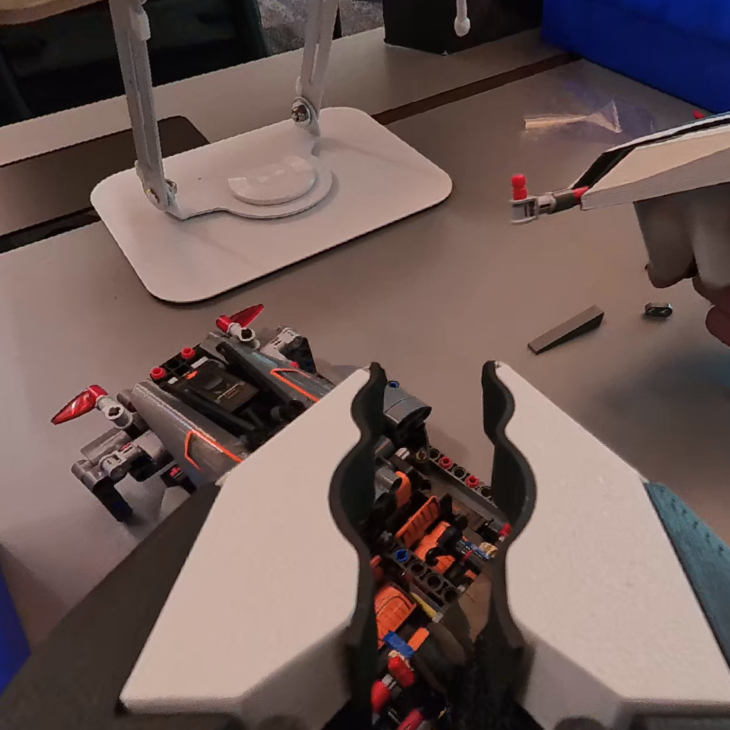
### From where this photo was taken, how far away is the white book stand near (271,192), in cm? Reply in plain English.
Its depth is about 42.5 cm.

### Depth check: which is nearer the camera, the point at (714,65) or the point at (238,333)? Reply in plain English.
Pretty sure it's the point at (238,333).

### Measure how far the point at (128,421) and the white book stand near (271,192) are from each other. Use cm. Reply in plain English.
Straight line: 23.4 cm.

### depth of the point at (596,402)
Use cm. Reply in plain English.
I'd estimate 28.7 cm.

### Could you tell me how far apart the point at (238,333) and the point at (150,598) really are, in cm? Reply in plain English.
The distance is about 20.2 cm.

### From the camera's point of view, is the point at (128,421) or the point at (625,180) farther away? Reply in plain English.
The point at (128,421).

### How far back from the lens is the point at (150,598), in cm? Reply in plain English.
Around 7.5 cm.

### Tell me how far into the scene the point at (64,703) sits, measured from the camera. Use cm. Reply in plain English.
Estimated at 6.3 cm.

